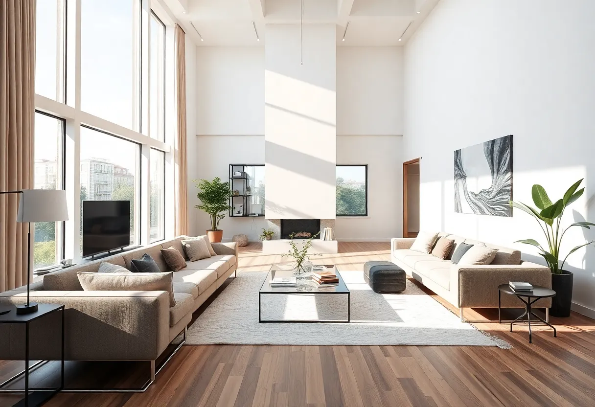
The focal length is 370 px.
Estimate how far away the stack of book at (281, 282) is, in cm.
441.4
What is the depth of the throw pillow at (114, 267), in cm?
348.8
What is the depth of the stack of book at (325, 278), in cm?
437.9
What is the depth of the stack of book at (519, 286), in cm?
355.5
